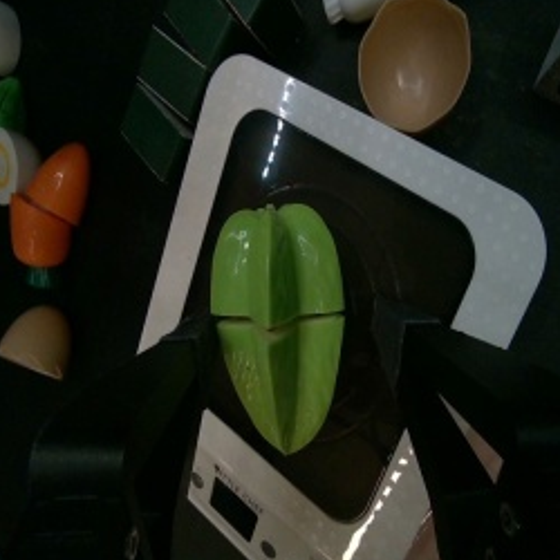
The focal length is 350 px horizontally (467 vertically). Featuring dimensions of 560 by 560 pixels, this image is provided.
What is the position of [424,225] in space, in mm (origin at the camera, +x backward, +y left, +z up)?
(-167, -69, 20)

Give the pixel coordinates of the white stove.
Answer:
[473,245]

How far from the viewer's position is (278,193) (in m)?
0.20

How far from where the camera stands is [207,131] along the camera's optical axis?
0.666ft

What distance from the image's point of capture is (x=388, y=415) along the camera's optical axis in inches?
6.95

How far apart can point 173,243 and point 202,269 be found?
0.074 ft

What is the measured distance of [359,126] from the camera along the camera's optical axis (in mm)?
173

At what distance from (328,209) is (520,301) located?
0.302 ft

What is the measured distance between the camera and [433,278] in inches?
6.56

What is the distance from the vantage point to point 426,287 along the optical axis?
6.61 inches

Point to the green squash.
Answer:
[278, 325]

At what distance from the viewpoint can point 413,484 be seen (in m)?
0.17

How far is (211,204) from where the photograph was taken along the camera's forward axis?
0.21 metres

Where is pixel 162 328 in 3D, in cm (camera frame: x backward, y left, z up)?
(-22.2, 7.4, -2.3)
